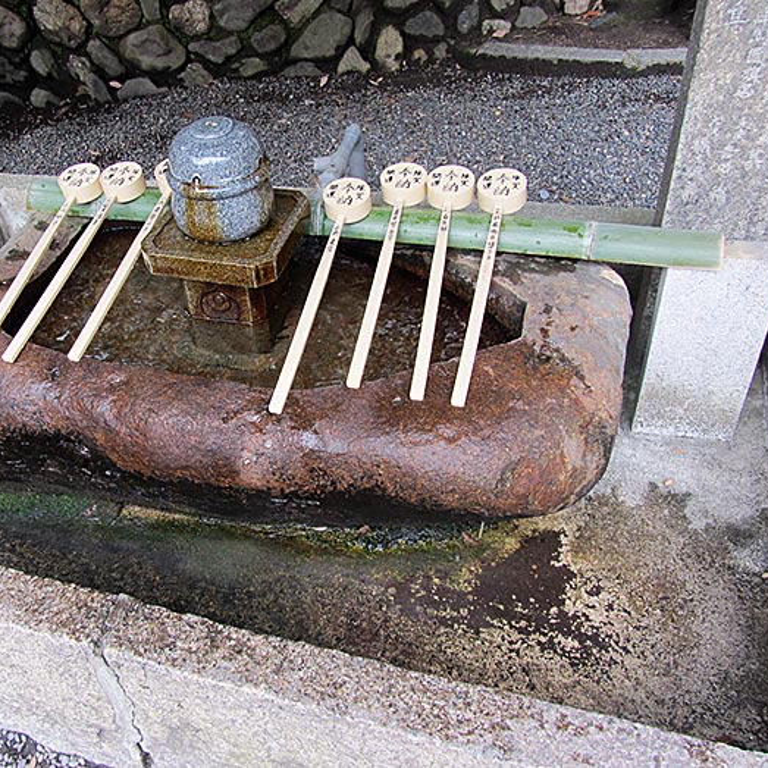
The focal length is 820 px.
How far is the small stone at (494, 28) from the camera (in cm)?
569.1
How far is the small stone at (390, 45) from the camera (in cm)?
570.7
